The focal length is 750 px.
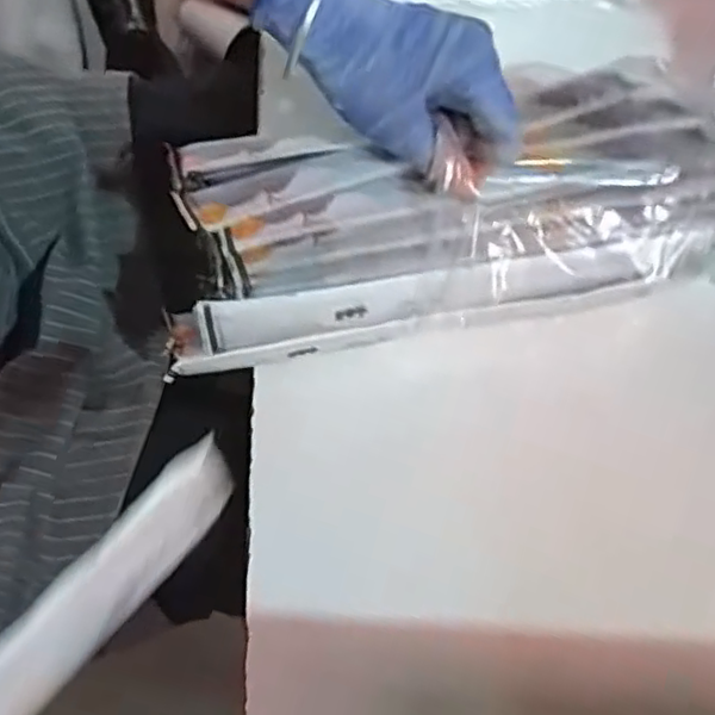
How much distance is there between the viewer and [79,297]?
1.425 ft

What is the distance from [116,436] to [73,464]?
0.092ft

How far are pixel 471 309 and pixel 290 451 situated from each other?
6.83 inches

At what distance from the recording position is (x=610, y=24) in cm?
57.4

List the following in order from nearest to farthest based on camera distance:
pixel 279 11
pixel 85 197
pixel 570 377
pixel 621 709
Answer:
1. pixel 279 11
2. pixel 621 709
3. pixel 85 197
4. pixel 570 377

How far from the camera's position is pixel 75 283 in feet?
1.43

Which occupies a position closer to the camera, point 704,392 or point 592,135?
point 592,135

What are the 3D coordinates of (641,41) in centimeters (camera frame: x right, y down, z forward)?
(21.1, -23.6, 57.7)

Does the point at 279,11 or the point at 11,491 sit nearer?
the point at 279,11

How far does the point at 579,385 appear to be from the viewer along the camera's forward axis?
515 millimetres

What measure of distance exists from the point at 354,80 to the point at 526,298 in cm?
14.7

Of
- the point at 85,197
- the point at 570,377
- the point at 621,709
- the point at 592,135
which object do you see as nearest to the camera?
the point at 621,709

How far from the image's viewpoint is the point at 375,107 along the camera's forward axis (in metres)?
0.35

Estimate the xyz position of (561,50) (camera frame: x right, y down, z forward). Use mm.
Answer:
(155, -233, 584)

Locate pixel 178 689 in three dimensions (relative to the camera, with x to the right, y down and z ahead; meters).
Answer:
(-0.198, 0.367, 0.810)

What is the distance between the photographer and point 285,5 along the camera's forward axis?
0.33 meters

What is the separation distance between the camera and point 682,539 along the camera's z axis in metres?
0.49

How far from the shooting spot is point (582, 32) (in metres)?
0.58

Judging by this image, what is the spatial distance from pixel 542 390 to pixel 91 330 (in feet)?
0.98

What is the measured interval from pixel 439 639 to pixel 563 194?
0.24 m

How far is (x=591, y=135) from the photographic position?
1.365 feet

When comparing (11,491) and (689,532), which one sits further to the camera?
(689,532)

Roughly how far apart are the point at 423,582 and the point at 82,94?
38.6 cm
